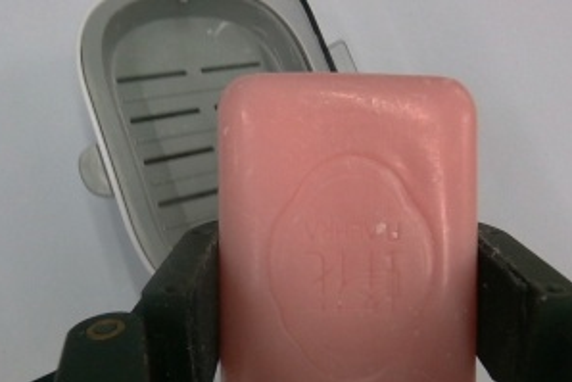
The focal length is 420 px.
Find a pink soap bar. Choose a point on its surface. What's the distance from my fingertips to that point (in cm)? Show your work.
Where the fingertips would meet: at (341, 254), depth ≈ 11.2 cm
Pink soap bar: at (346, 148), depth ≈ 7.8 cm
Forward = object depth - fingertip depth = 7.8 - 11.2 = -3.4 cm
Right of the fingertips ≈ -0.2 cm
Down from the fingertips ≈ -2.2 cm
Total distance = √(forward² + right² + down²) = √((-3.4)² + (-0.2)² + (-2.2)²) = 4.1 cm
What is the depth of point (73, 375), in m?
0.054
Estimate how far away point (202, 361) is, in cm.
7.1
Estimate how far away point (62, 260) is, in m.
0.178
